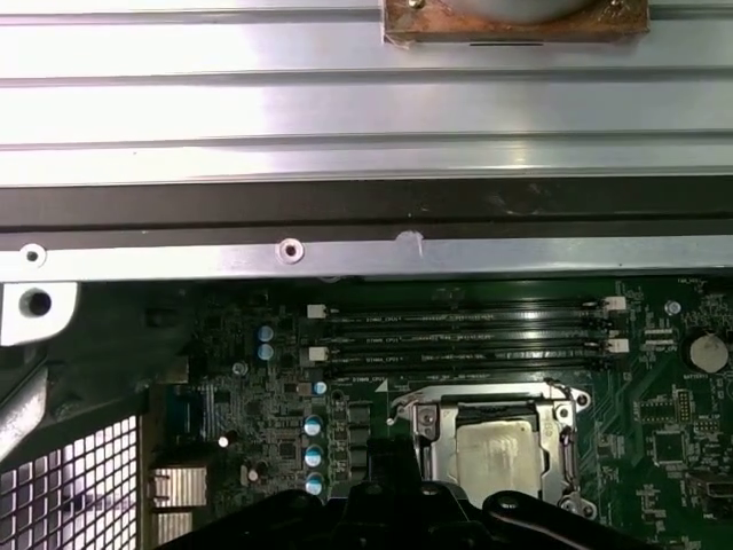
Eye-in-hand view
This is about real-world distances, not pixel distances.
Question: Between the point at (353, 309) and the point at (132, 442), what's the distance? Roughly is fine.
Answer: 0.12m.

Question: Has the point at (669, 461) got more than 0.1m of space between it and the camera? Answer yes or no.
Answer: Yes.

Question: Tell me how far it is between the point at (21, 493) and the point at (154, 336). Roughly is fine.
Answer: 0.06m.

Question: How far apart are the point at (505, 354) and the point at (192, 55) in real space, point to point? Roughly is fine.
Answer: 0.24m.

